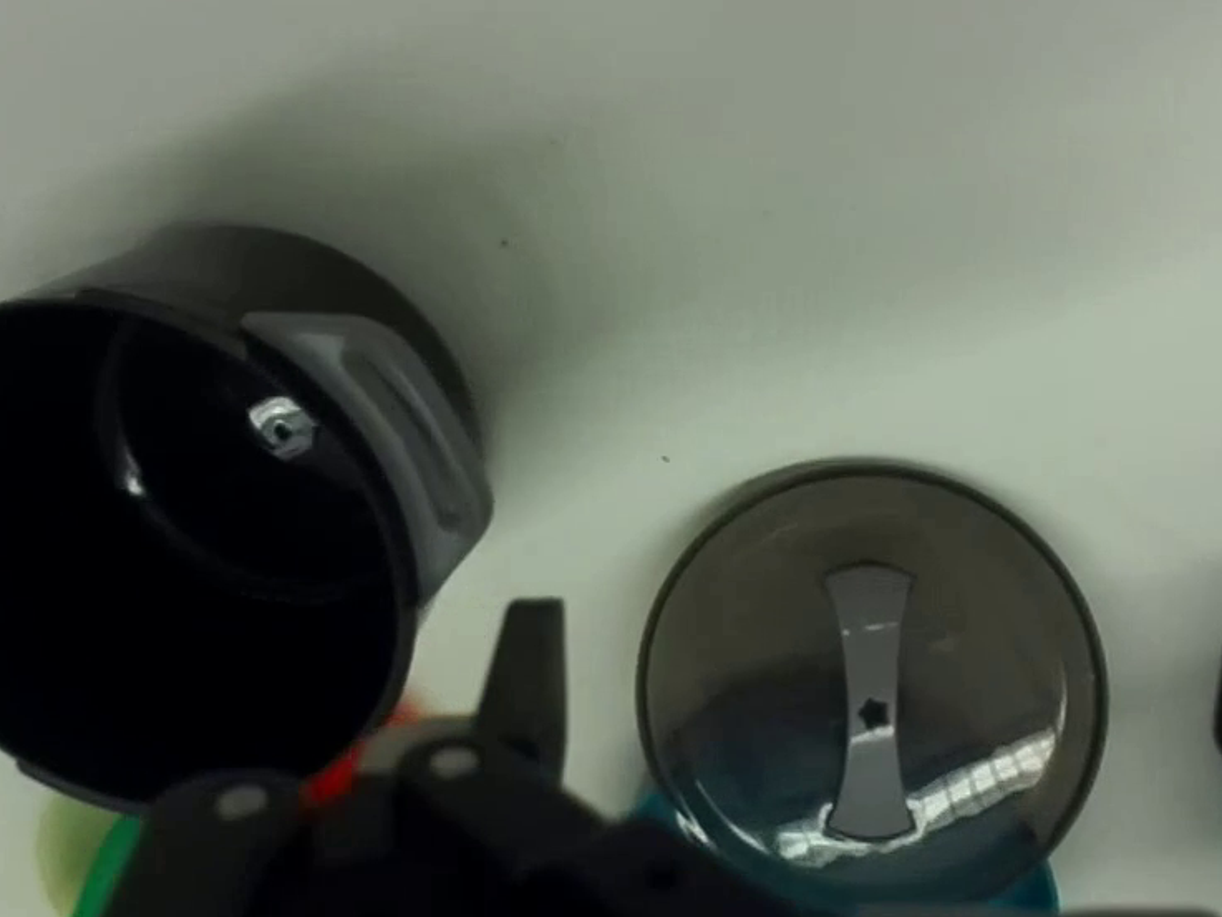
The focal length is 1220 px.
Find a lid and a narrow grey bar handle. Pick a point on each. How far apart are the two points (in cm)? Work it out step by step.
Lid: pixel (868, 677), depth ≈ 29.7 cm
Narrow grey bar handle: pixel (868, 591), depth ≈ 29.6 cm
Gap in the image plane ≈ 2.1 cm
Depth gap = 29.7 − 29.6 = 0.1 cm
Total distance = √(gap in the image plane² + depth gap²) = √(2.1² + 0.1²) = 2.1 cm
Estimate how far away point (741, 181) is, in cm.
27.6
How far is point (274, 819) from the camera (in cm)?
10.6
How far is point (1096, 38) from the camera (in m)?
0.256
